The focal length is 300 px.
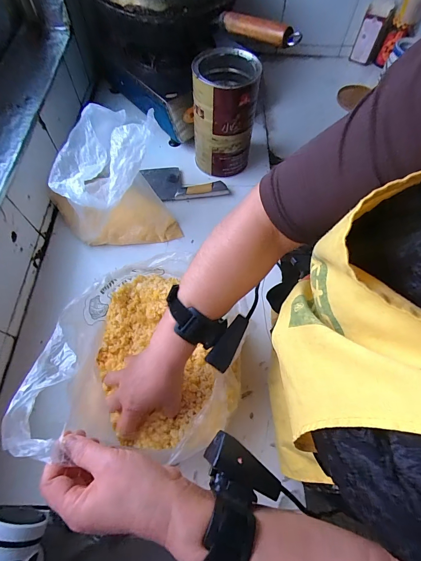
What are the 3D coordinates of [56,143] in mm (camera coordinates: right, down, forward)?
(-323, -287, 625)

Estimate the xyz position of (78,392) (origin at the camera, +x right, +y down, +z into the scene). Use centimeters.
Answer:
(-18.0, 15.3, 40.9)

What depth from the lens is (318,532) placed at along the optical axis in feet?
0.799

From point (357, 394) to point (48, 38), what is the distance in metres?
0.906

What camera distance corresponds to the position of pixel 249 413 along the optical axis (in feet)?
1.556

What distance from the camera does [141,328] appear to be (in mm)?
485

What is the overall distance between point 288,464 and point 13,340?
1.553ft

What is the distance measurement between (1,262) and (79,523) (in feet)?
1.300

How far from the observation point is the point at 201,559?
0.218 metres

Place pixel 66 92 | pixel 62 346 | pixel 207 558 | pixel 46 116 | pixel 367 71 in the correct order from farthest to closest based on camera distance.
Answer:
pixel 367 71 > pixel 66 92 > pixel 46 116 > pixel 62 346 > pixel 207 558

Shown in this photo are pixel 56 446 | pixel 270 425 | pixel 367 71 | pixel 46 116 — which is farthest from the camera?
pixel 367 71

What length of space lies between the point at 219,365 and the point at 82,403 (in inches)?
7.97

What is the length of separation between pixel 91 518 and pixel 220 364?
183 millimetres

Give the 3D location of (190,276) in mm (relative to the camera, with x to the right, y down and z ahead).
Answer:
(-22, -4, 335)

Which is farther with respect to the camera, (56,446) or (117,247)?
(117,247)

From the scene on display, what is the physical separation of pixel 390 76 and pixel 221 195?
47.8 centimetres

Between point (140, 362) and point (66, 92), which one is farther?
point (66, 92)

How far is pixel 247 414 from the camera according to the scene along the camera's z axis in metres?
0.474

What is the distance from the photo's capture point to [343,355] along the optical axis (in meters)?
0.205

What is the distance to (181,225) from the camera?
63.2cm

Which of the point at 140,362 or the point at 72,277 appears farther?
the point at 72,277

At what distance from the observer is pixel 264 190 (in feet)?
0.958

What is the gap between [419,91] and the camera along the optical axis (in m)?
0.175
